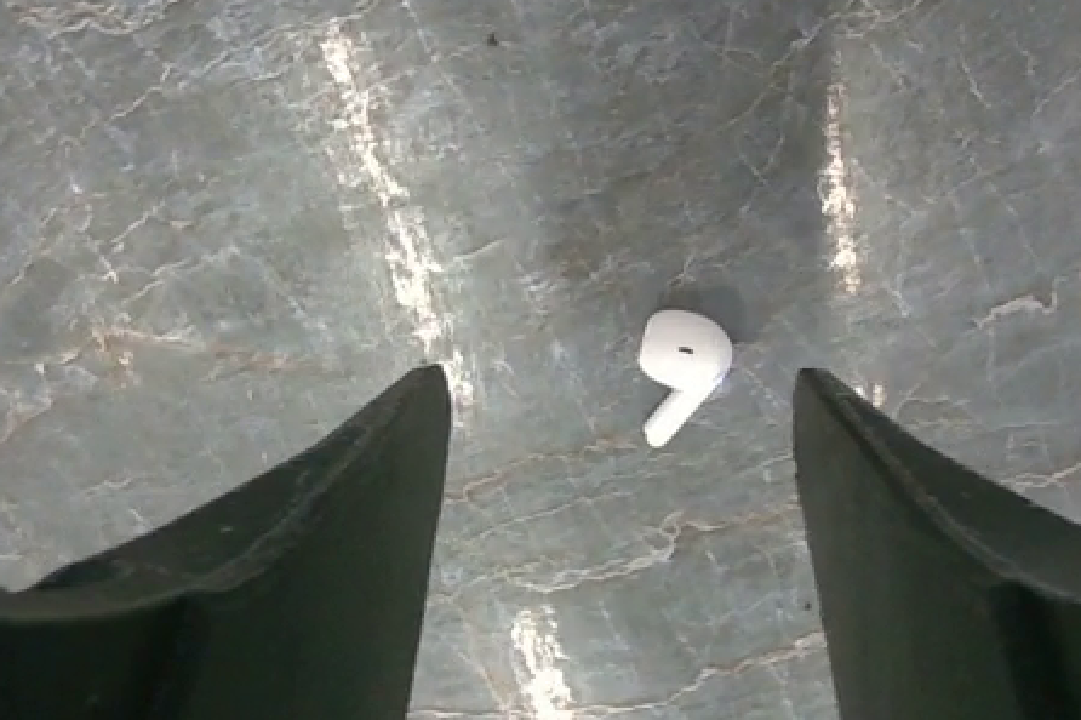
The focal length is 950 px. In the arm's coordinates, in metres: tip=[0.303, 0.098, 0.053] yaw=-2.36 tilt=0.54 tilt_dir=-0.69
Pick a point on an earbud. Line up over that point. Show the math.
Earbud: at (689, 352)
Spot straight below the gripper: (634, 291)
Error right in the image ≈ 0.011 m
Error up in the image ≈ -0.008 m
Image right, in the arm's axes = (cos(yaw), sin(yaw)) = (cos(-2.36), sin(-2.36)) = (-0.710, -0.704)
Image up, in the arm's axes = (-sin(yaw), cos(yaw)) = (0.704, -0.710)
Move = error right × image right + error up × image up = 0.011 × (-0.710, -0.704) + (-0.008) × (0.704, -0.710) = (-0.013, -0.002) m
Target = tip + move = (0.303, 0.098) + (-0.013, -0.002) = (0.290, 0.096) m
Length of the move = √((-0.013)² + (-0.002)²) = 0.013 m
Already lined up (within 0.02 m)? 0.013 < 0.02, so yes
